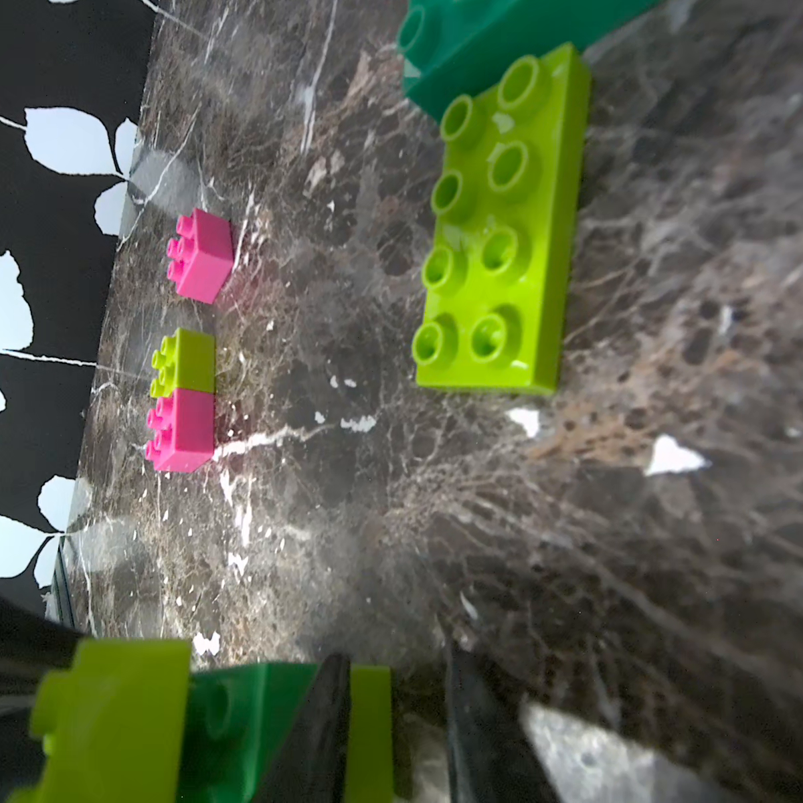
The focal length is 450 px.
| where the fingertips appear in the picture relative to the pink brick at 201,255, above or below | Below. |
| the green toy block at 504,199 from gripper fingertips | 0.093 m. |
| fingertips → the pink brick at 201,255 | 0.208 m. |
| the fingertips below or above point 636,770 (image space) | Above. |
